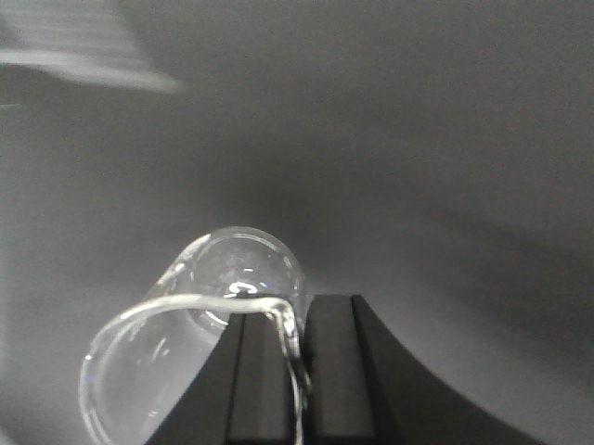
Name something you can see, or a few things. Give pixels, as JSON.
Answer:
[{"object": "clear glass beaker", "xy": [200, 306]}]

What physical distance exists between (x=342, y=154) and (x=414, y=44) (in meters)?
0.095

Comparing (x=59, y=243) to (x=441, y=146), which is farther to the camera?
(x=59, y=243)

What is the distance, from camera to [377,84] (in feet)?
1.078

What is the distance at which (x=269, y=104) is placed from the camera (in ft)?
1.116

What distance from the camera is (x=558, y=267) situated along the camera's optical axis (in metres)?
0.272

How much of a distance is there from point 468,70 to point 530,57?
0.134 ft

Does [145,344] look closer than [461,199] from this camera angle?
Yes

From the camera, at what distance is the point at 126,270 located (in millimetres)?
316

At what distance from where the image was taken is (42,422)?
0.302 metres

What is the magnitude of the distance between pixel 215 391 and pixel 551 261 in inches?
10.13

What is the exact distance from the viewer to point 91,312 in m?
0.317

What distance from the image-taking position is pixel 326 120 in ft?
1.075

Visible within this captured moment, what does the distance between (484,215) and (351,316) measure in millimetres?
219

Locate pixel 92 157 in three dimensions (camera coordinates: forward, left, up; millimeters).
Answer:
(354, 156, 38)

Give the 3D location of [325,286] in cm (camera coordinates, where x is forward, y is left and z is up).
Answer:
(28.9, -1.8, -5.0)

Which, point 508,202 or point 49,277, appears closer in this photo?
point 508,202

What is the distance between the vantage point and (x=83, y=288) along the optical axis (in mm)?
323
